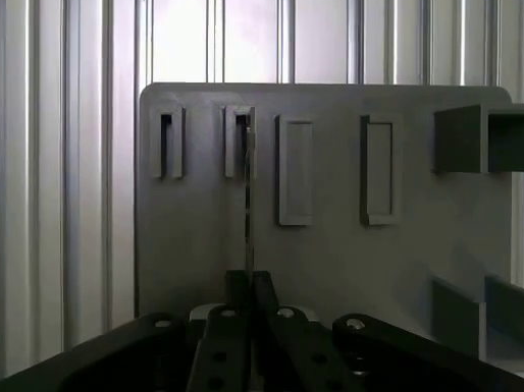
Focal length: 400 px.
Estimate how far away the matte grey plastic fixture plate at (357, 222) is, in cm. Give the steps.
Real size ≈ 20.8 cm
Edge pixels: (136, 206), (509, 211)
Apparent size = √((509 - 136)² + (211 - 206)²) = 373 px
Depth = focal length × real size / apparent size = 400 × 20.8 / 373 = 22.3 cm
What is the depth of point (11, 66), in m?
0.22
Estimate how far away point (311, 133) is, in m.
0.21
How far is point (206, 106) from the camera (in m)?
0.21
